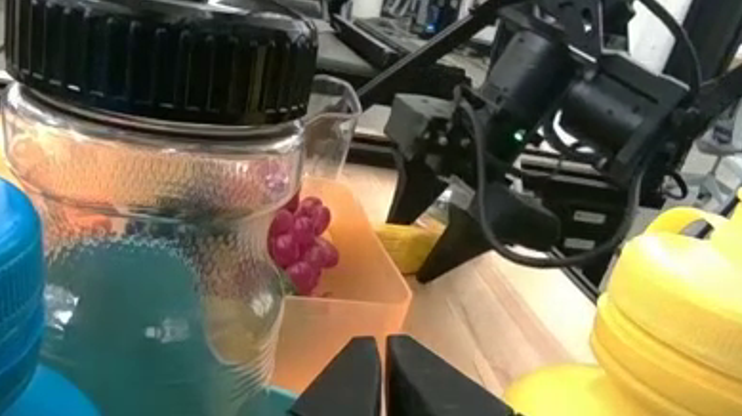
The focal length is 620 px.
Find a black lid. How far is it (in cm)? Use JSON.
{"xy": [142, 41], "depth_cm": 11.3}
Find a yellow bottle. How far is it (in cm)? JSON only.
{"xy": [735, 350], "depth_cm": 11.8}
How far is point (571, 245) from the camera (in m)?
0.84
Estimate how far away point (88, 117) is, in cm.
12.2
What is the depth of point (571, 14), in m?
0.43
